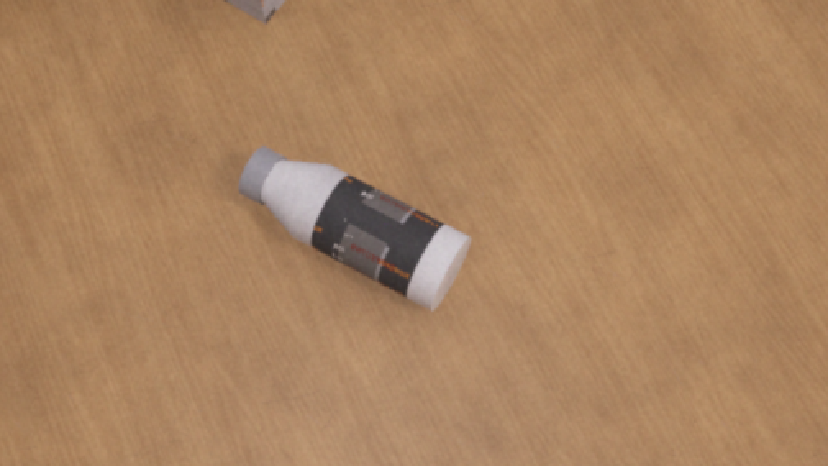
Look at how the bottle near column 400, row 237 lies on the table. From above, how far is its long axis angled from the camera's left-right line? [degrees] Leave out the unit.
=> 29
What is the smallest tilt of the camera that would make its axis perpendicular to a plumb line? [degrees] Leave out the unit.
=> 67
